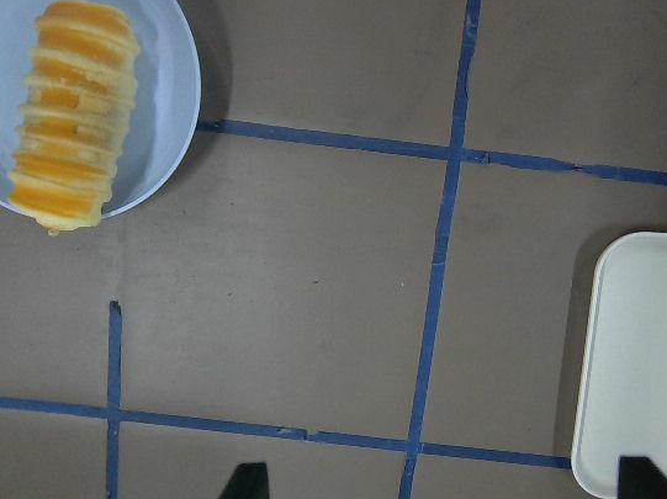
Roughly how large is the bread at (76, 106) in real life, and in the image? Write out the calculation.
Actual size ≈ 15.5 cm
Edges: (56, 233), (93, 3)
Size in pixels = √((93 − 56)² + (233 − 3)²) = 233 px
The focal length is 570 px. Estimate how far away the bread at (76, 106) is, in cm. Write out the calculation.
Depth = focal length × actual size ÷ size in pixels = 570 × 15.5 ÷ 233 = 37.9 cm
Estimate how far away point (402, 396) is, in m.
0.463
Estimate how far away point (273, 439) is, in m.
0.470
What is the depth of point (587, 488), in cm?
46.7
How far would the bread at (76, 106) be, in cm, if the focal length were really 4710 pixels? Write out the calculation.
Depth = focal length × actual size ÷ size in pixels = 4710 × 15.5 ÷ 233 = 313.3 cm
